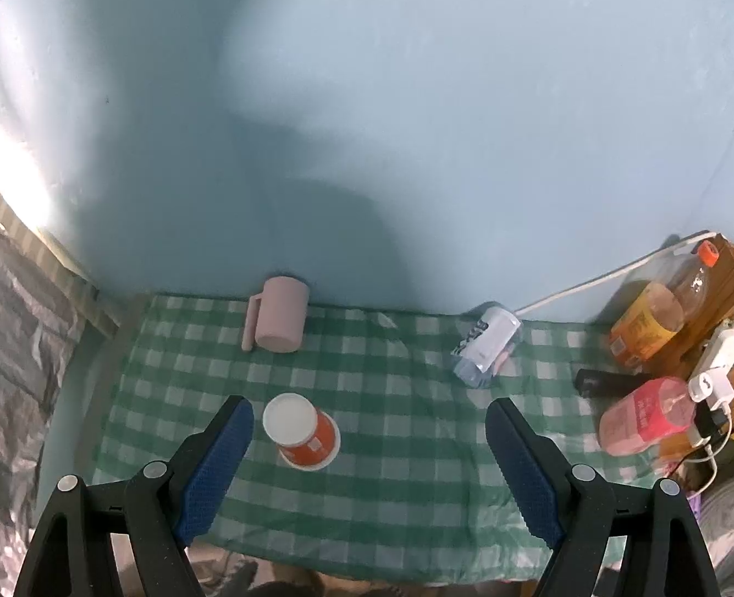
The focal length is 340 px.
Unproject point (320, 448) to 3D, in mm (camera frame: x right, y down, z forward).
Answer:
(-55, 175, 368)

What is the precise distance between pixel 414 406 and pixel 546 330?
0.259 meters

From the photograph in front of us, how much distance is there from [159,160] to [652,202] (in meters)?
0.610

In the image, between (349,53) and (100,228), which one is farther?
(100,228)

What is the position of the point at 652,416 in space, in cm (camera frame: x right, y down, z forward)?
(33.9, 13.5, 27.6)

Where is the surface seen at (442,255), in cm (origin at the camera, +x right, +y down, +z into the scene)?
(9.8, -5.6, 43.2)

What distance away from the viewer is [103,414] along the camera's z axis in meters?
0.435

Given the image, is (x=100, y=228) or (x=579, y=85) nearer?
(x=579, y=85)

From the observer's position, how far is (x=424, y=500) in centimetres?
37.0

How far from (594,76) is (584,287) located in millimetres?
312

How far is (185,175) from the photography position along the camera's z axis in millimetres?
362

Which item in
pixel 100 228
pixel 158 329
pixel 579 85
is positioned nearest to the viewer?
pixel 579 85

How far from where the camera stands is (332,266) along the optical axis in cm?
47.8

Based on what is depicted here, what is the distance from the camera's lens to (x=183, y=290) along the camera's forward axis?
57.2 centimetres

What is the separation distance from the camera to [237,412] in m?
0.097

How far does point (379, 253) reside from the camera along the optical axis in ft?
1.464

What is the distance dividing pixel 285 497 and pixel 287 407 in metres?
0.145

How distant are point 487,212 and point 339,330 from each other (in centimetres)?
28.4

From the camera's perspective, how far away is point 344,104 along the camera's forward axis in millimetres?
284

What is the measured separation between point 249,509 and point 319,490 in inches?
4.01

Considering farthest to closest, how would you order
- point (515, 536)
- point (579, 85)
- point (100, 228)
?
point (100, 228), point (515, 536), point (579, 85)

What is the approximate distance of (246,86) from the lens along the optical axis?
0.884 feet

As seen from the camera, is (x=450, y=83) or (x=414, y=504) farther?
(x=414, y=504)
